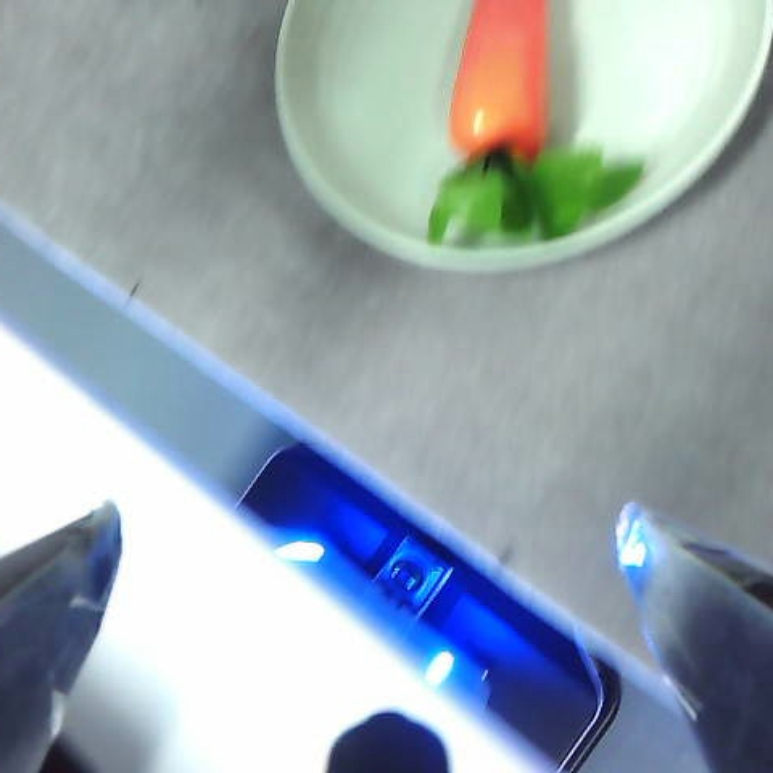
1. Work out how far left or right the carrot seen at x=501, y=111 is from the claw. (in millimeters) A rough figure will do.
right by 48 mm
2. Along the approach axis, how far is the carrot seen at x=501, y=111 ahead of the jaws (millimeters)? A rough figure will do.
179 mm
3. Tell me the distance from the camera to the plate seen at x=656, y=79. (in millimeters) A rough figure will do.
297 mm
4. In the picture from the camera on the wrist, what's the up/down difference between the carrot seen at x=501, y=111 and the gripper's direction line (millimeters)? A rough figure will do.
up by 69 mm
